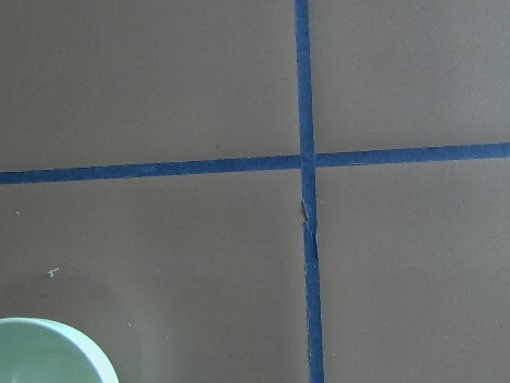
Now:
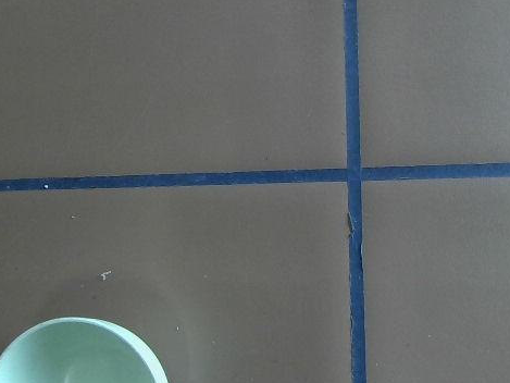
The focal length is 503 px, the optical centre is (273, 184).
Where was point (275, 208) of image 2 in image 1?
[228, 198]
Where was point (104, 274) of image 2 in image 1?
[52, 272]
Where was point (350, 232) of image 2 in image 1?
[305, 220]
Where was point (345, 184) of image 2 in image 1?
[298, 171]
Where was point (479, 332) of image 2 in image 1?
[436, 318]
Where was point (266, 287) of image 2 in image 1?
[220, 280]
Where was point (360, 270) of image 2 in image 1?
[315, 259]
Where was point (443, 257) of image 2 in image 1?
[398, 243]
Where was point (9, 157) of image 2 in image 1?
out of view
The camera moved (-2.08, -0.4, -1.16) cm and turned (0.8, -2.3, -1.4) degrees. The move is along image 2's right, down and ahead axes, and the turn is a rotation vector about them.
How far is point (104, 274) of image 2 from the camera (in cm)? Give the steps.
In image 1: (52, 272)
Lens distortion: small
With the camera's turn undone = (52, 272) rotated by (-0.8, 2.3, 1.4) degrees = (73, 273)
Parallax in x = 73 − 104 = -31 px
Pixels from centre = 73 − 273 = -200 px
Depth = (focal length × move right − pixels from centre × move ahead) / parallax = (503 × (-2.08) − (-200) × (-1.16)) / (-31) = (-1046.24 − 232) / (-31) = -1278.24 / (-31) = 41.2 cm
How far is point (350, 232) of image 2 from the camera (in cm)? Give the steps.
In image 1: (305, 220)
Lens distortion: small
With the camera's turn undone = (305, 220) rotated by (-0.8, 2.3, 1.4) degrees = (324, 228)
Parallax in x = 324 − 350 = -26 px
Pixels from centre = 324 − 273 = 51 px
Depth = (focal length × move right − pixels from centre × move ahead) / parallax = (503 × (-2.08) − 51 × (-1.16)) / (-26) = (-1046.24 − (-59.16)) / (-26) = -987.08 / (-26) = 38.0 cm
